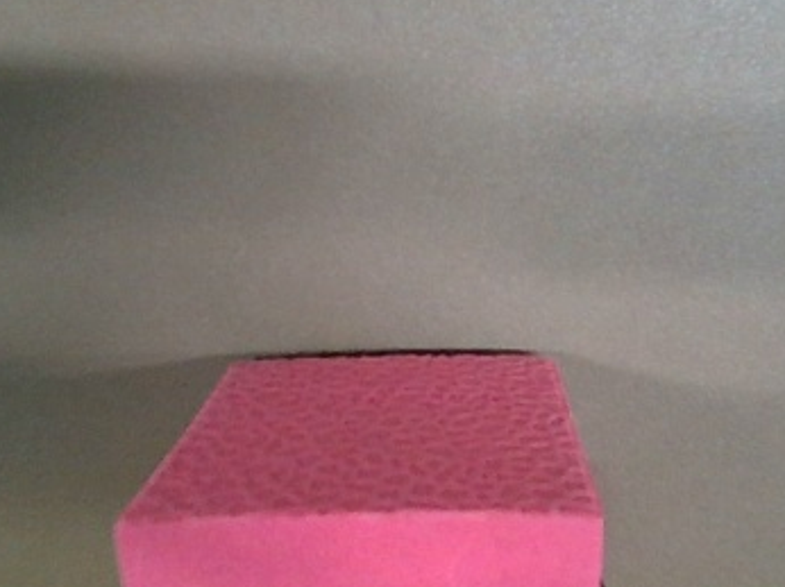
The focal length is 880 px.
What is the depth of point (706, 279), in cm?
16.7
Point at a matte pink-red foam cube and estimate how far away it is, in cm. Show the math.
Location: (386, 499)
Opposite edges: (127, 507), (597, 501)
Apparent size = √((597 − 127)² + (507 − 501)²) = 470 px
Actual size ≈ 5.8 cm
Distance = focal length × actual size ÷ apparent size = 880 × 5.8 ÷ 470 = 10.9 cm
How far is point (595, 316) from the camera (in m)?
0.168
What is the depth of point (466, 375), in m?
0.154
